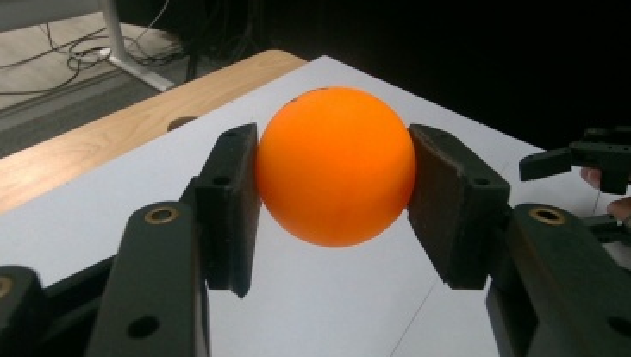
The point at (124,88) closer than 130 inches to the lens? Write 1 for yes and 0 for no.
1
The ball at (337,164) closer than 4.6 inches to the lens? Write 1 for yes and 0 for no.
1
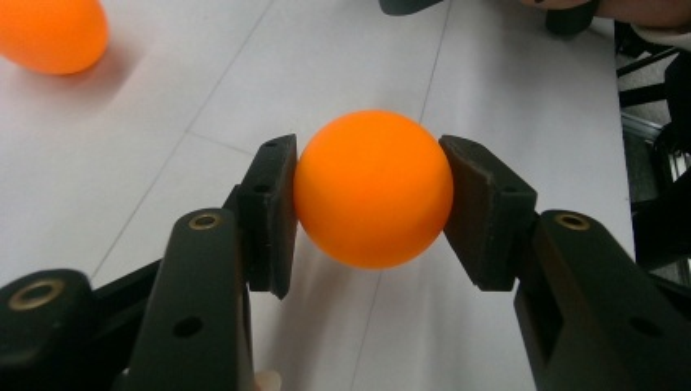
The smooth orange ball at (372,189) closer than 4 inches to the lens? Write 1 for yes and 0 for no.
1
The point at (365,38) closer than 9 inches to the lens? Write 1 for yes and 0 for no.
1
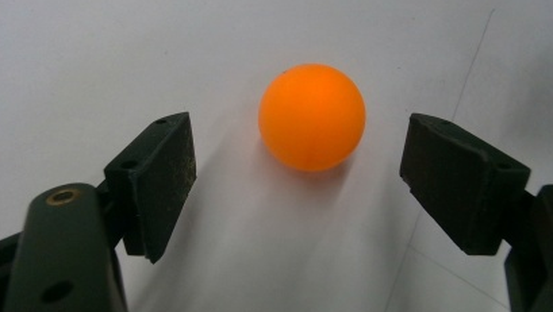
The ball at (313,118) closer than 2 inches to the lens? Write 1 for yes and 0 for no.
0
The point at (471,49) closer than 4 inches to the lens? Write 1 for yes and 0 for no.
0
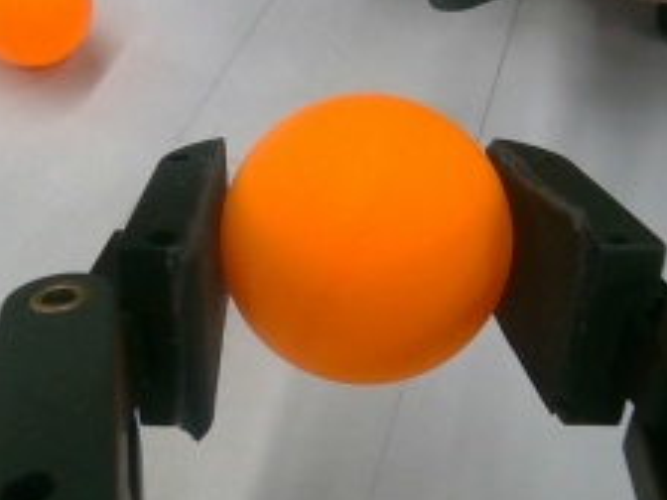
The point at (600,498) closer than 3 inches to the lens? Write 1 for yes and 0 for no.
0
The held ball at (364,239) closer than 6 inches to the lens? Write 1 for yes and 0 for no.
1
